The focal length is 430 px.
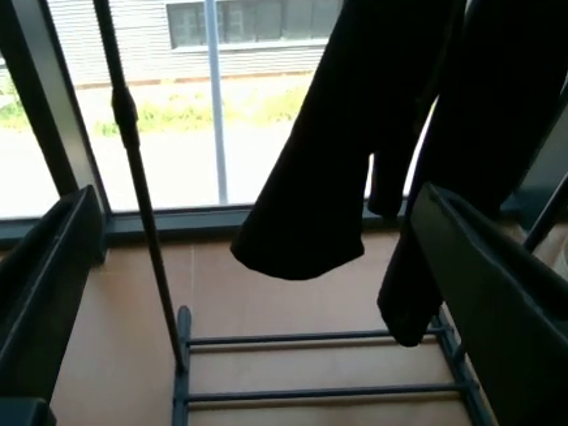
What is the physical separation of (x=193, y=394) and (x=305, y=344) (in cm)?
34.4

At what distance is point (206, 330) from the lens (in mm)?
1257

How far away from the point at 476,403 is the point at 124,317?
1.010 metres

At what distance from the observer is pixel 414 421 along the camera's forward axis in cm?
108.7

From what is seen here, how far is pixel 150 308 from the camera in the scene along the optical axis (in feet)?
4.356

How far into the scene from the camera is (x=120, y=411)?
3.523 ft

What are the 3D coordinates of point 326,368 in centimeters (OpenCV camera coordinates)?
(11.1, 42.5, 117.8)

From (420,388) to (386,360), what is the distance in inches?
4.49

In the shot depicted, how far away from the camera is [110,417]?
105.8 centimetres

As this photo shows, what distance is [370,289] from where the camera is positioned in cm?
139.2

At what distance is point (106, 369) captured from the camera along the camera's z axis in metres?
1.163

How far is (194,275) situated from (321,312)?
0.439 m

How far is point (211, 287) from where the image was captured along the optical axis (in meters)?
1.384

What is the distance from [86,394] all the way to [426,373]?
931mm

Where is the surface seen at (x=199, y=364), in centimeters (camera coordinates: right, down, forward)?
(-24.2, 43.2, 118.2)

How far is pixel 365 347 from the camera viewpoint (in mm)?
1235

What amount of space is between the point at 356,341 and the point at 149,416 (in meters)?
0.609

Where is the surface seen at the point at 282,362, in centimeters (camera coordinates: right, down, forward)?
(-0.9, 42.0, 118.8)
